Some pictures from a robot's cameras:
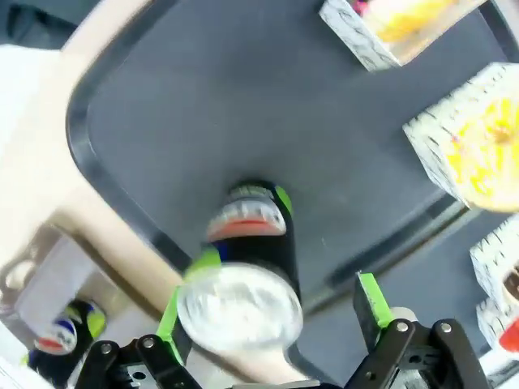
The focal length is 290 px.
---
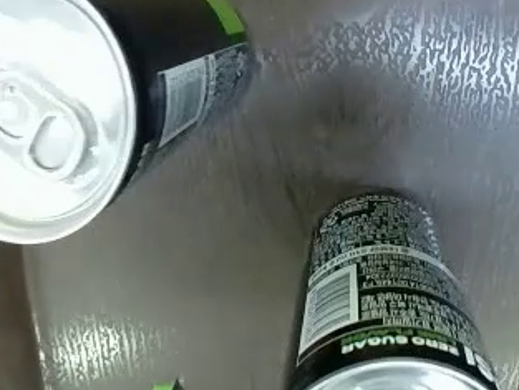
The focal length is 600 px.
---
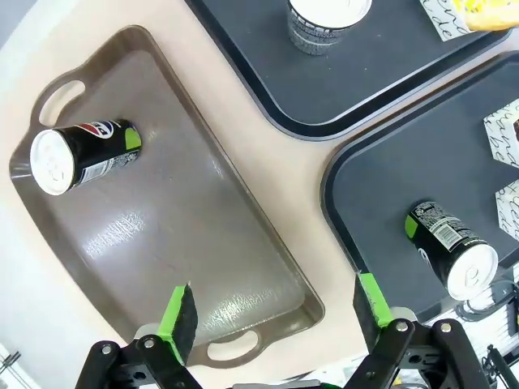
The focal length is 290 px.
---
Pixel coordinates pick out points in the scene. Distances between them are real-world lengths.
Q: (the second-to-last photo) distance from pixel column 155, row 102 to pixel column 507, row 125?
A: 5.8 in
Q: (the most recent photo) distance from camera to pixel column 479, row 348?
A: 22.4 in
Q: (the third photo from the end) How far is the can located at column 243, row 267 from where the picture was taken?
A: 4.0 in
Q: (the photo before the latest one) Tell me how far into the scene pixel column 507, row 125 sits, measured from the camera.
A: 8.1 in
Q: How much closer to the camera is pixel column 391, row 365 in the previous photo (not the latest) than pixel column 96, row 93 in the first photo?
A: 3.0 in
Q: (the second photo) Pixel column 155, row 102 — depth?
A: 4.3 in
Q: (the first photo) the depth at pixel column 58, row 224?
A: 9.2 in
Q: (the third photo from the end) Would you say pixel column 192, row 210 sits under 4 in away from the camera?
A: no
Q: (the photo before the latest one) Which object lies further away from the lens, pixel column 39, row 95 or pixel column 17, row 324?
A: pixel column 17, row 324
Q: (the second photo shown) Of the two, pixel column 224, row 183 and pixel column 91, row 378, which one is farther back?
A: pixel column 91, row 378
